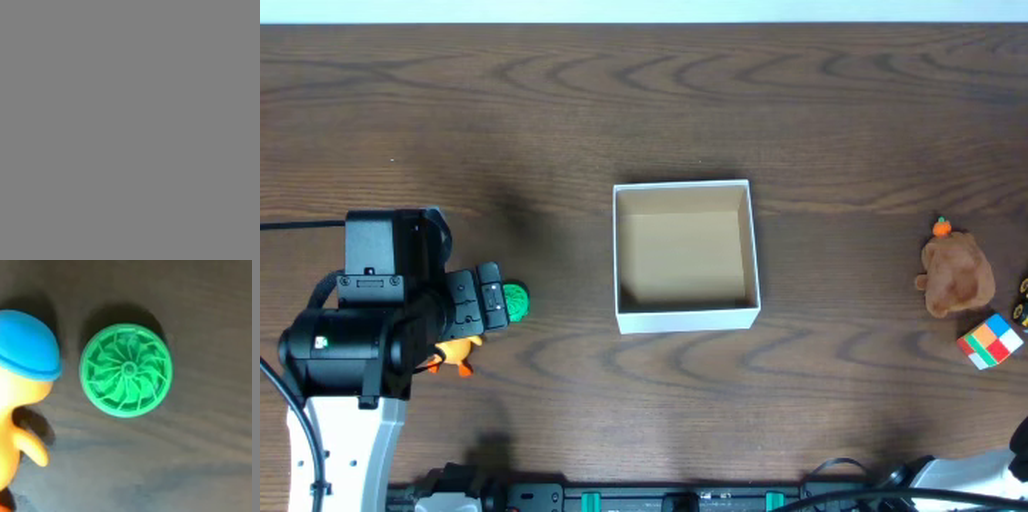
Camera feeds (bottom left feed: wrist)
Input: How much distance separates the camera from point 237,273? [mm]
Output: ~306mm
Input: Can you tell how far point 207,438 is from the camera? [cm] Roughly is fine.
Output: ~31cm
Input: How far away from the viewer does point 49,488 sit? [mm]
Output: ~294mm
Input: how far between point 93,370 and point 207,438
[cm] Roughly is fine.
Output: ~9cm
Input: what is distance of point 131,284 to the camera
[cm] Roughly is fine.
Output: ~30cm
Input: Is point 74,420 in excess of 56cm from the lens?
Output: no
